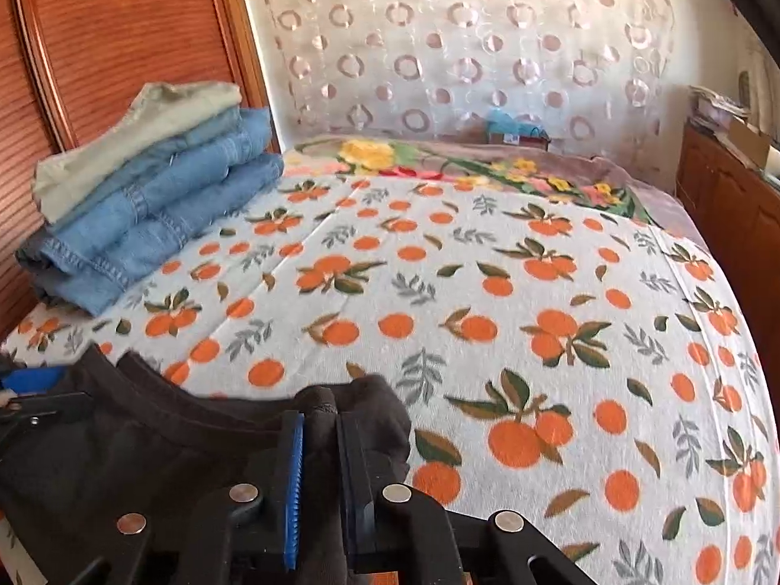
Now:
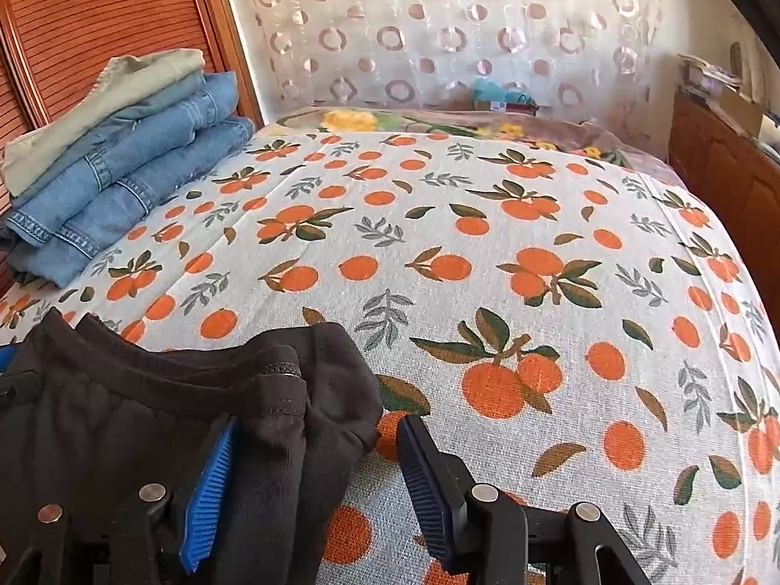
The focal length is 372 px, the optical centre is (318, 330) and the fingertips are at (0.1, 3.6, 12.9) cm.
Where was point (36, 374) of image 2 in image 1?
[89, 396]
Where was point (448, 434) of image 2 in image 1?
[476, 481]
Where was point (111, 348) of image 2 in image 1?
[160, 390]
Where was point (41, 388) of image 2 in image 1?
[90, 413]
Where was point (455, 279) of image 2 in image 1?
[483, 340]
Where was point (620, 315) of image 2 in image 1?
[626, 374]
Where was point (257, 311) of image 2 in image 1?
[303, 362]
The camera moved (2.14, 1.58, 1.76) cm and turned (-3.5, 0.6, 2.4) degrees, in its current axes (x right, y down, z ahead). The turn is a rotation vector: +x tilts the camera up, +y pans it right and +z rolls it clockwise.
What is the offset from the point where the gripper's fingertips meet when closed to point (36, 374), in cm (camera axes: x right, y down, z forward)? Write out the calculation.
Match in image 1: (89, 396)
Lens distortion: too large to triangulate
Depth ~ 15.8 cm
Right of the camera ~ -15.4 cm
Down from the camera ~ 2.4 cm
Offset = (right, down, depth) - fingertips = (-15.4, 2.4, 15.8) - (0.1, 3.6, 12.9) = (-15.5, -1.2, 2.9) cm
Between the fingers? no
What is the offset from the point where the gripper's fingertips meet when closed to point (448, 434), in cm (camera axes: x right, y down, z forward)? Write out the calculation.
Match in image 1: (476, 481)
Lens distortion: too large to triangulate
Depth ~ 12.7 cm
Right of the camera ~ 4.8 cm
Down from the camera ~ 3.8 cm
Offset = (right, down, depth) - fingertips = (4.8, 3.8, 12.7) - (0.1, 3.6, 12.9) = (4.7, 0.2, -0.2) cm
Between the fingers? maybe
